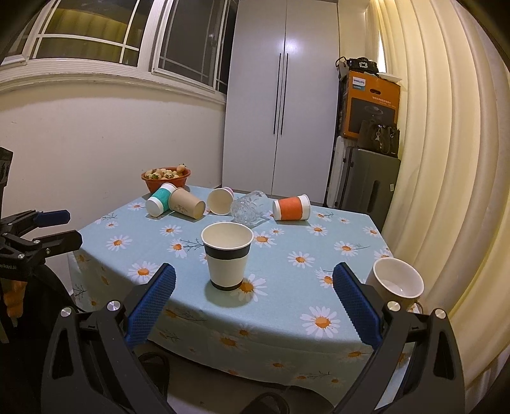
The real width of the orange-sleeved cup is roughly 61 millimeters.
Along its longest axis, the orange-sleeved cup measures 103 millimeters.
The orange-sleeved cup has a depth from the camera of 508 millimeters.
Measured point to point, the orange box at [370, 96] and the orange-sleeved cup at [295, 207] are 1248 millimeters apart.
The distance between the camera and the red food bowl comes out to 591 millimeters.
